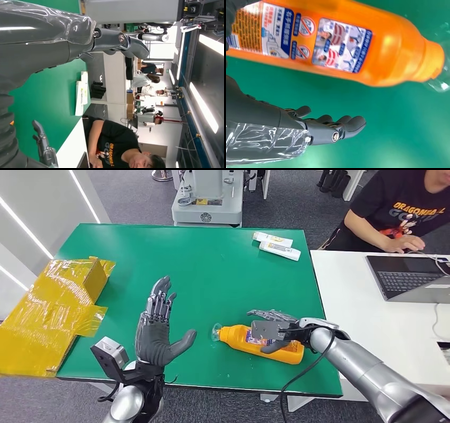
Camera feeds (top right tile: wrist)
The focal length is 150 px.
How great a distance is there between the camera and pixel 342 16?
0.14m

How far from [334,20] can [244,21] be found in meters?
0.08

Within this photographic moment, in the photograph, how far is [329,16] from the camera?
13.9 cm

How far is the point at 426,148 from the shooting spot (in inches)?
10.10

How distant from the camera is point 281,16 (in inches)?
5.42

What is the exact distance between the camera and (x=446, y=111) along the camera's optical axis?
9.56 inches

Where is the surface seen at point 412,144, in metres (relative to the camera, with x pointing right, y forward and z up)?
(0.126, 0.255, -0.102)

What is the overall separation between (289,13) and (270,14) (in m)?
0.02

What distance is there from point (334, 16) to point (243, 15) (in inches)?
3.29

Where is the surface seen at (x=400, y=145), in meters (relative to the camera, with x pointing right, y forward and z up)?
(0.105, 0.256, -0.104)

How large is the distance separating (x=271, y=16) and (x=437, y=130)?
28.7 centimetres

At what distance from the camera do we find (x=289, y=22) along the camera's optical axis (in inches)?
5.52

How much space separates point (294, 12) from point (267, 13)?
25mm

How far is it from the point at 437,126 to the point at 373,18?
210 millimetres

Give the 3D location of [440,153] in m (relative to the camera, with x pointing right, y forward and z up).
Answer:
(0.173, 0.258, -0.118)

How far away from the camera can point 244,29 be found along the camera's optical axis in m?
0.14

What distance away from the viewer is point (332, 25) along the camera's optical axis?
0.465 feet

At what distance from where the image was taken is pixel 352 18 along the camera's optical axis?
0.14m
